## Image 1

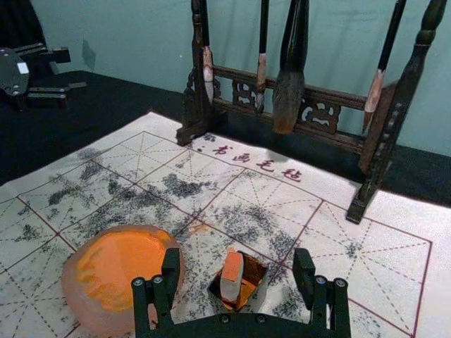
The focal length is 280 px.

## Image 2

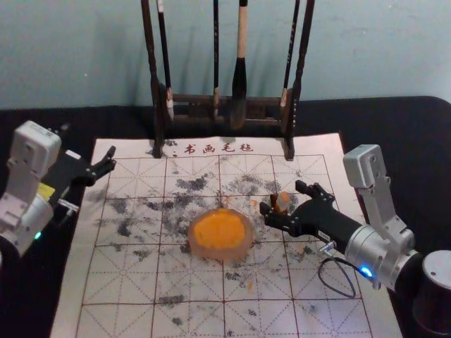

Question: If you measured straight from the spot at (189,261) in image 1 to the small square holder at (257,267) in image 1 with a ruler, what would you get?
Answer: Approx. 7.5 cm

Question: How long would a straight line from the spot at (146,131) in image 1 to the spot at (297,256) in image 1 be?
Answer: Approx. 35.5 cm

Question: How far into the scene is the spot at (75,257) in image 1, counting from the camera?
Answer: Approx. 24.0 cm

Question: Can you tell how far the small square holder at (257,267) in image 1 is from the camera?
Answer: Approx. 19.7 cm

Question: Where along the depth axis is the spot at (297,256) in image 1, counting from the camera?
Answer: Approx. 15.4 cm

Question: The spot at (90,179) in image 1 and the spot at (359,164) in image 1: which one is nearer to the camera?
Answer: The spot at (359,164) in image 1

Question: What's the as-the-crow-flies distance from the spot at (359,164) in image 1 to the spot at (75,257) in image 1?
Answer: Approx. 28.7 cm

